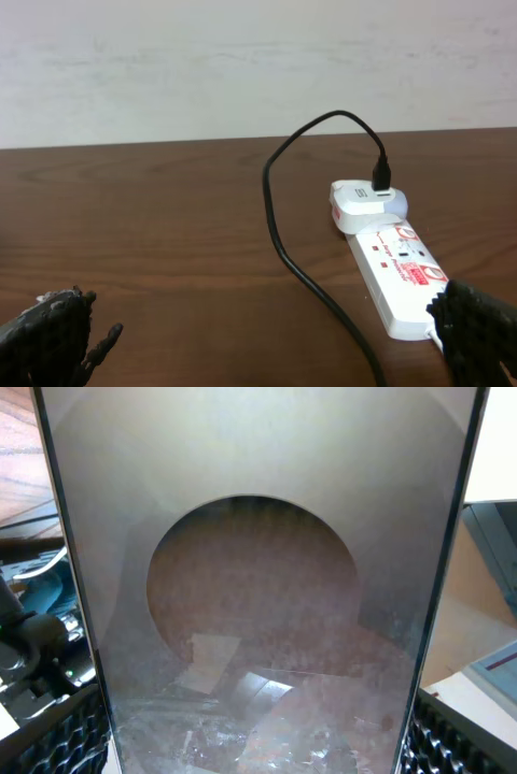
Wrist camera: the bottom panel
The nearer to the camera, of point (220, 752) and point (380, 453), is point (380, 453).
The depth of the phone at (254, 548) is 0.073 metres.
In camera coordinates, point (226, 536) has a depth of 0.073 metres.
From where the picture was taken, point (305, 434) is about 0.065 metres away.
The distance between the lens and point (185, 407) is 0.064 metres.
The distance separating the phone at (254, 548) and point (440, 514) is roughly 0.037 metres.
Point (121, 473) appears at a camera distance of 0.069 metres.
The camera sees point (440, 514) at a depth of 0.068 metres.
